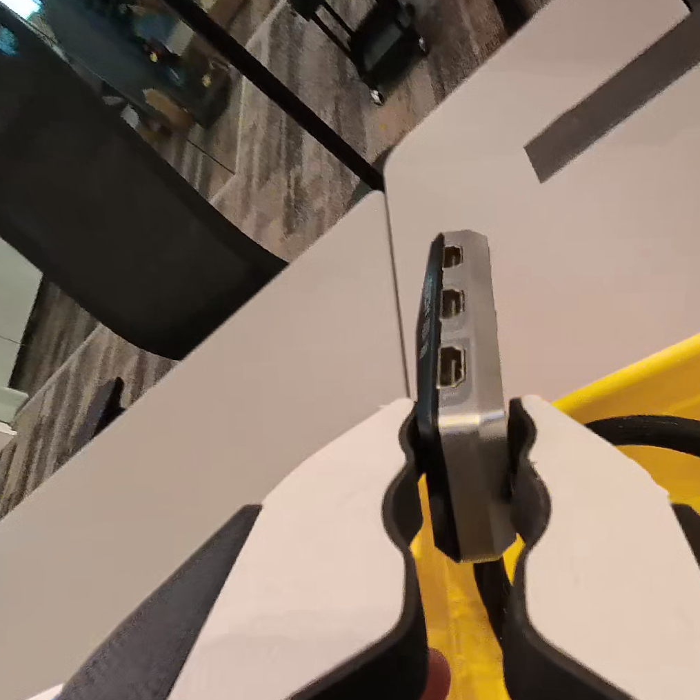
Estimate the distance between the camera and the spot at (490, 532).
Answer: ~10.8 centimetres
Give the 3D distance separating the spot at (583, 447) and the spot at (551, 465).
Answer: ~0.9 centimetres
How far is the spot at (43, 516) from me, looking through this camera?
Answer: ~98.9 centimetres
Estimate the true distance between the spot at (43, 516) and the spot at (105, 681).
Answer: ~105.4 centimetres
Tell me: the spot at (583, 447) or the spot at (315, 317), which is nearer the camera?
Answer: The spot at (583, 447)
